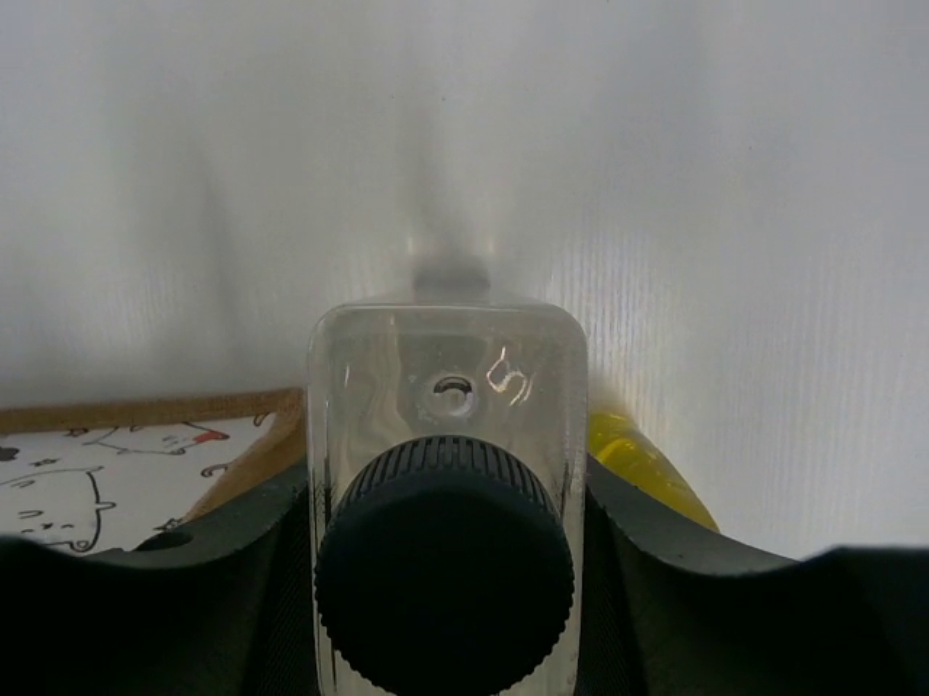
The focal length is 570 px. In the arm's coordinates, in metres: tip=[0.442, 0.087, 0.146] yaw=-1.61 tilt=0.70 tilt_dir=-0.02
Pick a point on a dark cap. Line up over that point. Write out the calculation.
Dark cap: pixel (444, 567)
Spot straight below the gripper: (450, 430)
Error right in the picture ≈ 0.001 m
Error up in the picture ≈ -0.003 m
Picture right, in the arm's axes = (cos(yaw), sin(yaw)) = (cos(-1.61), sin(-1.61)) = (-0.039, -0.999)
Picture up, in the arm's axes = (-sin(yaw), cos(yaw)) = (0.999, -0.039)
Move = error right × picture right + error up × picture up = 0.001 × (-0.039, -0.999) + (-0.003) × (0.999, -0.039) = (-0.003, -0.001) m
Goal = tip + move = (0.442, 0.087) + (-0.003, -0.001) = (0.439, 0.086) m
Distance to move = √((-0.003)² + (-0.001)²) = 0.003 m
Lined up already (within 0.02 m)? 0.003 < 0.02, so yes
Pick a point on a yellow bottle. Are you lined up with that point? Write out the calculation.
Yellow bottle: pixel (646, 463)
Spot straight below the gripper: (450, 430)
Error right in the picture ≈ 0.076 m
Error up in the picture ≈ -0.037 m
Picture right, in the arm's axes = (cos(yaw), sin(yaw)) = (cos(-1.61), sin(-1.61)) = (-0.039, -0.999)
Picture up, in the arm's axes = (-sin(yaw), cos(yaw)) = (0.999, -0.039)
Move = error right × picture right + error up × picture up = 0.076 × (-0.039, -0.999) + (-0.037) × (0.999, -0.039) = (-0.040, -0.074) m
Goal = tip + move = (0.442, 0.087) + (-0.040, -0.074) = (0.402, 0.013) m
Distance to move = √((-0.040)² + (-0.074)²) = 0.084 m
Lined up (within 0.02 m)? 0.084 ≥ 0.02, so no
